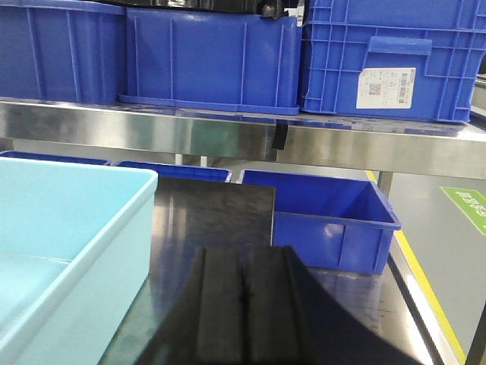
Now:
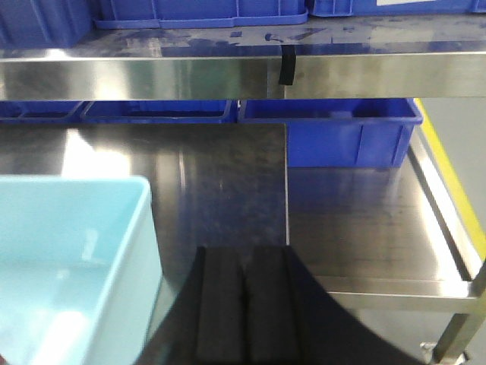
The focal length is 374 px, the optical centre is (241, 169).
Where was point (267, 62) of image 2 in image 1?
[263, 128]
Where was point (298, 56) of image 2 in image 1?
[289, 126]
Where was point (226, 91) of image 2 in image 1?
[225, 150]
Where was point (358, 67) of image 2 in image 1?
[339, 139]
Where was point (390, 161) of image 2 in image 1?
[372, 266]
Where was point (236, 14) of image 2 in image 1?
[240, 102]
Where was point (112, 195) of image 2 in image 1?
[120, 187]
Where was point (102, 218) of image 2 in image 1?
[106, 212]
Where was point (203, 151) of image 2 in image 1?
[198, 197]
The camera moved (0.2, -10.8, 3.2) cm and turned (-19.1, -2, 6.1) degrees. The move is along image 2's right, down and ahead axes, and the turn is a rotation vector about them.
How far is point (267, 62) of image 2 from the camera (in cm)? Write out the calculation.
In image 1: (263, 128)
Lens distortion: small
With the camera's turn undone = (263, 128) rotated by (19.1, 2, -6.1) degrees = (267, -12)
Disparity in y = -12 - 62 = -74 px
Pixels from centre = -12 - 169 = -181 px
Depth = (focal length × move down - pixels from centre × move ahead) / disparity = (374 × (-10.8) - (-181) × 3.2) / (-74) = (-4039.2 - (-579.2)) / (-74) = -3460 / (-74) = 46.8 cm
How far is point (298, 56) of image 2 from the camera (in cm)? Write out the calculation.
In image 1: (289, 126)
Lens distortion: small
With the camera's turn undone = (289, 126) rotated by (19.1, 2, -6.1) degrees = (296, -18)
Disparity in y = -18 - 56 = -74 px
Pixels from centre = -18 - 169 = -187 px
Depth = (focal length × move down - pixels from centre × move ahead) / disparity = (374 × (-10.8) - (-187) × 3.2) / (-74) = (-4039.2 - (-598.4)) / (-74) = -3440.8 / (-74) = 46.5 cm
